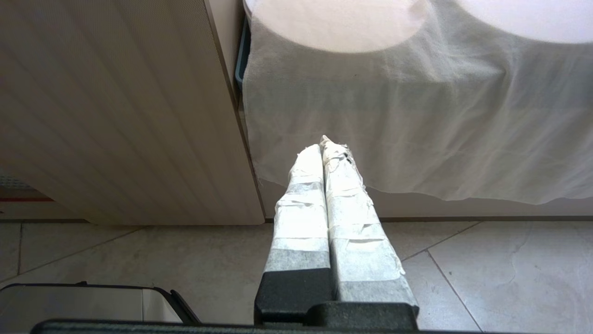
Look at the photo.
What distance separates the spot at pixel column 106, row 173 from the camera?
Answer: 494 millimeters
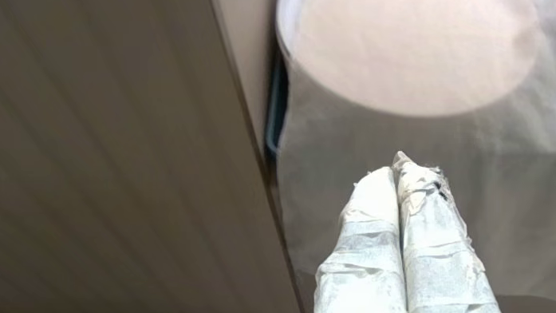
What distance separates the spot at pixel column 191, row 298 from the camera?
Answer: 660 millimeters
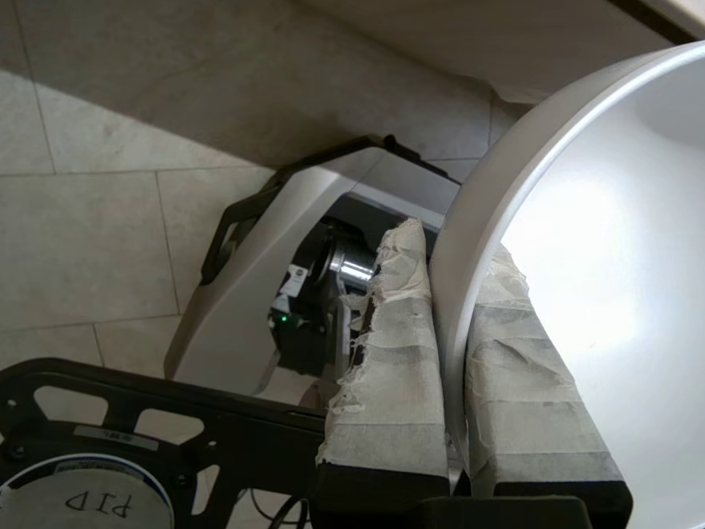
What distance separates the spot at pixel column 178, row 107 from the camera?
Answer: 1043 millimeters
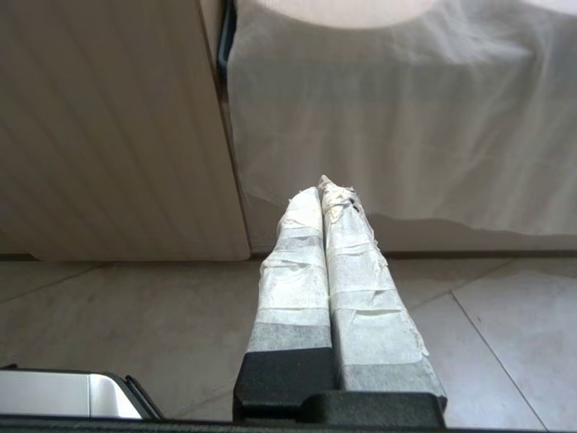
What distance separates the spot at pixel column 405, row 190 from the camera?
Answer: 530 millimeters
